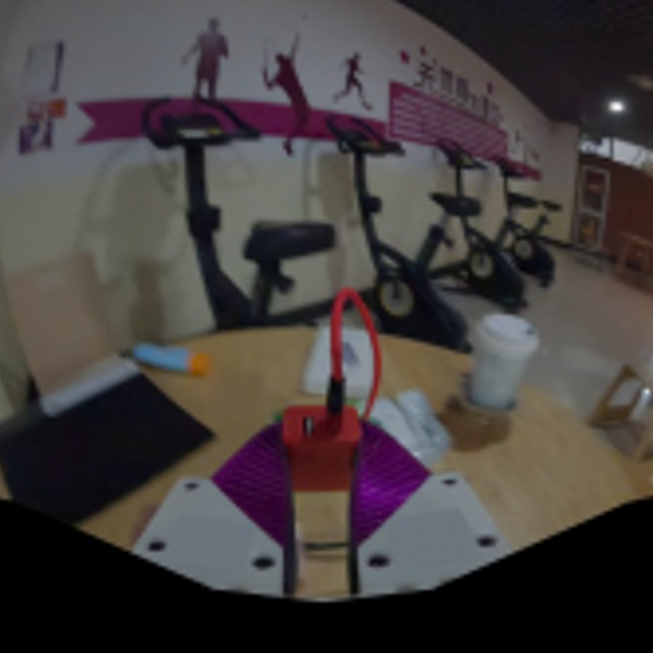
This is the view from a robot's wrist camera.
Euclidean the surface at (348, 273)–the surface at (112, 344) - 189.9 cm
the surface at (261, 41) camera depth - 146.4 cm
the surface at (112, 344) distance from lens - 113.9 cm
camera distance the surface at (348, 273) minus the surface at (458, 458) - 226.4 cm
